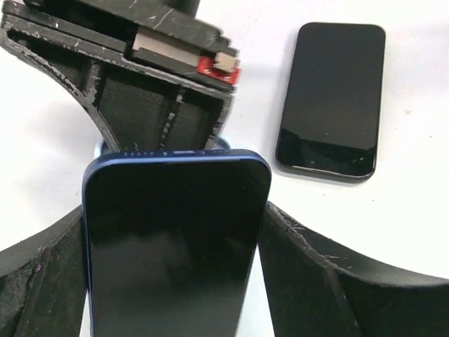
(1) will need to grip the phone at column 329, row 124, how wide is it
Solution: about 70 mm
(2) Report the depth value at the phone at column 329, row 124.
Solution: about 253 mm
